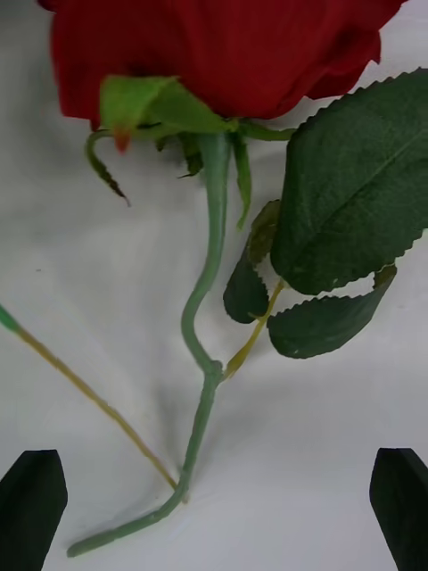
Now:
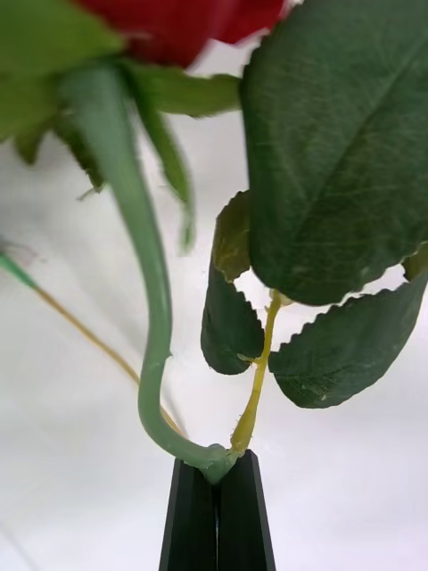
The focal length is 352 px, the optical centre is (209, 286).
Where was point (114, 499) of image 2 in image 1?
[119, 556]
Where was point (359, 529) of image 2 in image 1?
out of view
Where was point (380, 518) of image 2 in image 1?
out of view
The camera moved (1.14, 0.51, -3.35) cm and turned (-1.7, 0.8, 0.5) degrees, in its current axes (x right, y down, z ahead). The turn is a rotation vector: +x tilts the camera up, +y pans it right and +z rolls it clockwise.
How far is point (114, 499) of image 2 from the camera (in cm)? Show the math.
In image 1: (119, 556)
Lens distortion: too large to triangulate
Estimated depth: about 23.6 cm
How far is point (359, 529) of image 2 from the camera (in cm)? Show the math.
In image 1: out of view, so can't triangulate
Estimated depth: about 26.5 cm
